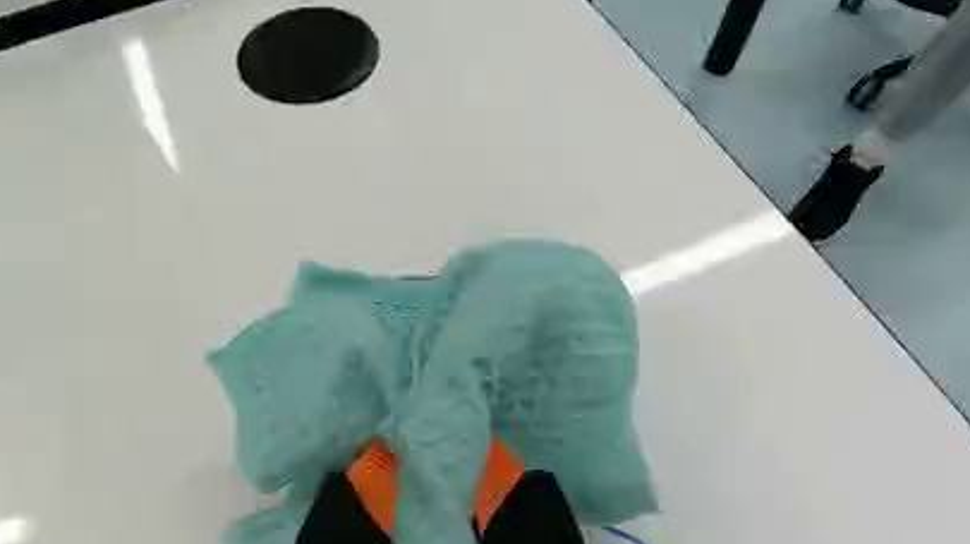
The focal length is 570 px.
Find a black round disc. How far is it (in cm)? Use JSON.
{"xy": [305, 56], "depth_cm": 36.5}
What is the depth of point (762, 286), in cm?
28.9
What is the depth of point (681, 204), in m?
0.312
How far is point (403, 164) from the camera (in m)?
0.328
